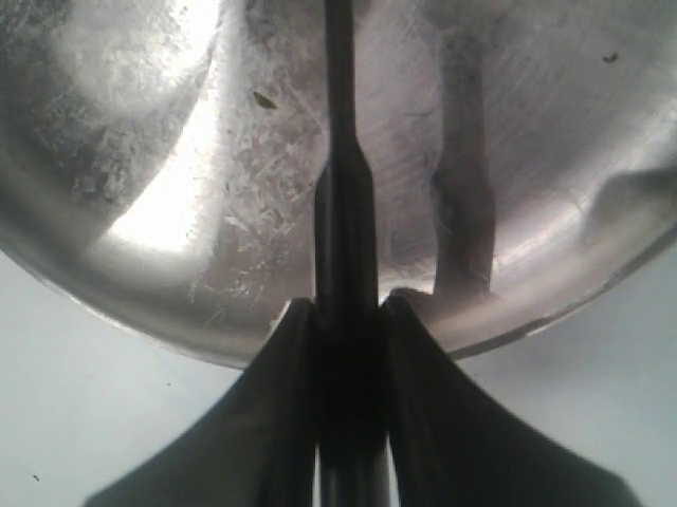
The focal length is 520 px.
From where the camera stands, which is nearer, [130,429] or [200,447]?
[200,447]

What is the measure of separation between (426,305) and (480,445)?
3.22 inches

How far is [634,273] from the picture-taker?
135 mm

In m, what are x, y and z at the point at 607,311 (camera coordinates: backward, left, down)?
(-0.143, -0.073, 0.022)

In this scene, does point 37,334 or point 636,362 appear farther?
point 37,334

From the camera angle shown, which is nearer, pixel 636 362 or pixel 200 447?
pixel 200 447

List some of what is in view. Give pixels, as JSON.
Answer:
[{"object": "knife", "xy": [347, 211]}]

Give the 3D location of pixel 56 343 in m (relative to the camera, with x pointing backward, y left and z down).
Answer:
(-0.196, 0.105, 0.042)

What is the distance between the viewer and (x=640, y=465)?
15.1cm

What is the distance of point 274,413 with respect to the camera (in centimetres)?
7.4

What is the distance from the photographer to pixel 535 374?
0.501 ft

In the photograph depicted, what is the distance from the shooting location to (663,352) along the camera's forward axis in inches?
5.60

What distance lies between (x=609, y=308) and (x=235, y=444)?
115 mm

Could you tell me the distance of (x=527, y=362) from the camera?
0.152 metres

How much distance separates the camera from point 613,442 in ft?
0.499

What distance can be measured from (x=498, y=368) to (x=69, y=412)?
0.161 meters

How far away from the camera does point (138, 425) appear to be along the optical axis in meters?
0.196

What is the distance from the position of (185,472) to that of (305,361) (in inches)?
1.36
